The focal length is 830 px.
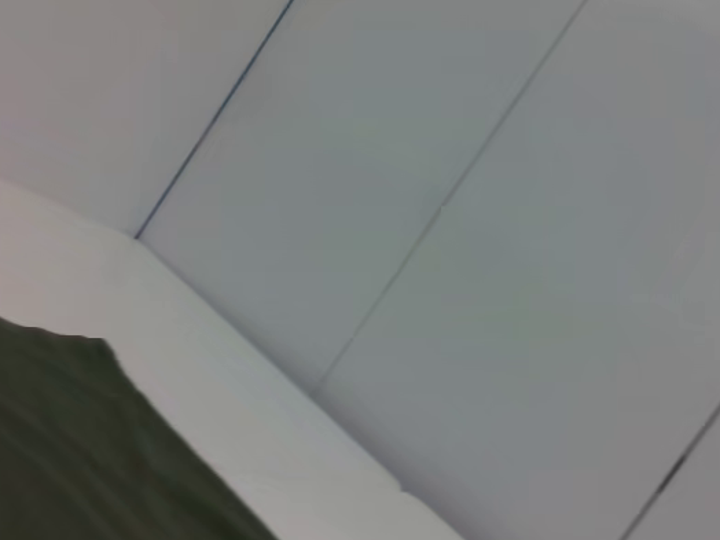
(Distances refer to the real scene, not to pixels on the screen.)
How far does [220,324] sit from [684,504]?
578mm

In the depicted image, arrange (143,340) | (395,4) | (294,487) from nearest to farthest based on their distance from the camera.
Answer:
(294,487), (143,340), (395,4)

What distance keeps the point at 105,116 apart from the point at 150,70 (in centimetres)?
8.6

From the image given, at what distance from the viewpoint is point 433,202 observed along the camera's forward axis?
1.06 m

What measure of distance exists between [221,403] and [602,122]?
54.2 centimetres

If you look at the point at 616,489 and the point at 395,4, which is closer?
the point at 616,489

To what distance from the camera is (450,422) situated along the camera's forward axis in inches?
38.45

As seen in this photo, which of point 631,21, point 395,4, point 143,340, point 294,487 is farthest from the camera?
point 395,4

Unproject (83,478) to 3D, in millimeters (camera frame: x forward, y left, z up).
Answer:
(489, 162, -122)

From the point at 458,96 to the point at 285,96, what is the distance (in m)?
0.27

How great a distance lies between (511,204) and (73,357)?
56.3cm

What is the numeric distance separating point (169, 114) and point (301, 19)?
0.23 meters

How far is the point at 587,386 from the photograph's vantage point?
91.6cm

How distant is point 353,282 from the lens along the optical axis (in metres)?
1.08

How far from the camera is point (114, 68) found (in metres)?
1.09

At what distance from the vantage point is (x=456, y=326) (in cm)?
100.3

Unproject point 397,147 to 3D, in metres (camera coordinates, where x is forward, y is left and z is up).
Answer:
(1.100, -0.049, 0.161)

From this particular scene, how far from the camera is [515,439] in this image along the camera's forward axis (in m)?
0.94

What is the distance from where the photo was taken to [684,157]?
0.93m

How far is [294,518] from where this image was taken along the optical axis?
641mm

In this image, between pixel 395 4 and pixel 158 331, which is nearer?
pixel 158 331

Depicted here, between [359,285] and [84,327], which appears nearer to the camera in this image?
[84,327]

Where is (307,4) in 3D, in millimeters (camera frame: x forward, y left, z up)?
(1214, 76, 383)
